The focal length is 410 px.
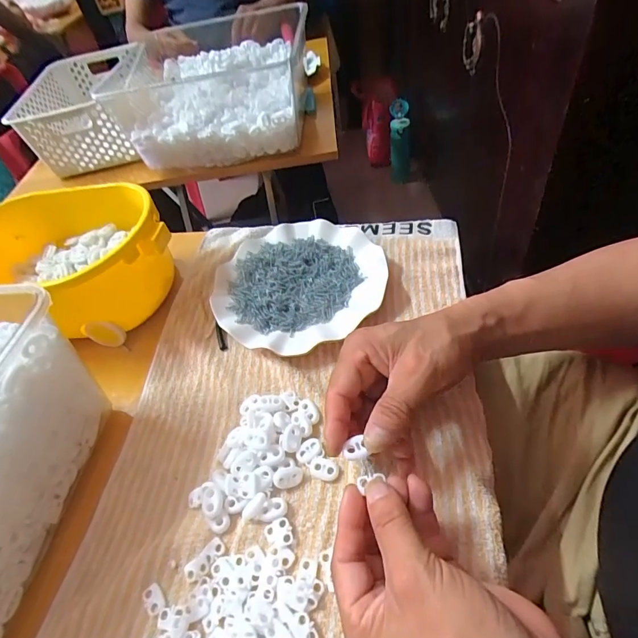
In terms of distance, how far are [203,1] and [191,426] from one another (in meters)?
1.341

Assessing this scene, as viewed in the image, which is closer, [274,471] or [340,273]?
[274,471]

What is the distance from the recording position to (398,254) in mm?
462

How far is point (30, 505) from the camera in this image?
0.290 m

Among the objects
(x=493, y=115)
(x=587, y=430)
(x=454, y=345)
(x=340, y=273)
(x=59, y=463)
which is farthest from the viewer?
(x=493, y=115)

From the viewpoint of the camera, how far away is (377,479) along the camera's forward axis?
0.839 feet

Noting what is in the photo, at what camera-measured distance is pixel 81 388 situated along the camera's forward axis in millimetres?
336

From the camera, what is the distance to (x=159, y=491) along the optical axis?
329 millimetres

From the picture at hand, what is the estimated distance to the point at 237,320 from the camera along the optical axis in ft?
1.340

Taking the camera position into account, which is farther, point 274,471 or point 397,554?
point 274,471

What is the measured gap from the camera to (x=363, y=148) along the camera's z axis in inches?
65.24

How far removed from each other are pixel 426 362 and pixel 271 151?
498 millimetres

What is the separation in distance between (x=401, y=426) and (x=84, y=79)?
3.229ft

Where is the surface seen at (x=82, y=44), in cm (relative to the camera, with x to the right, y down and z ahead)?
(-117.5, -136.1, 201.3)

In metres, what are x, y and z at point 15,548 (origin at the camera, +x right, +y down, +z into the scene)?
(-0.208, 0.157, 0.278)

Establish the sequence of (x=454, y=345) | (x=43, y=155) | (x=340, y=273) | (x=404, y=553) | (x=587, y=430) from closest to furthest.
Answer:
(x=404, y=553), (x=454, y=345), (x=587, y=430), (x=340, y=273), (x=43, y=155)

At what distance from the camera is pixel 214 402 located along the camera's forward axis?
372 mm

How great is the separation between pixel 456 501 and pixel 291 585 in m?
0.126

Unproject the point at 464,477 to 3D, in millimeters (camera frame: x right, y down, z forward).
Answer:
(105, 115, 294)

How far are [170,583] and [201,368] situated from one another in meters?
0.178

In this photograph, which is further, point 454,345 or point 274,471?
point 274,471

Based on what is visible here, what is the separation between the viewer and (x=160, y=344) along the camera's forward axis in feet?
1.403

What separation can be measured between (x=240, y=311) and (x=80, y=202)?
0.251m
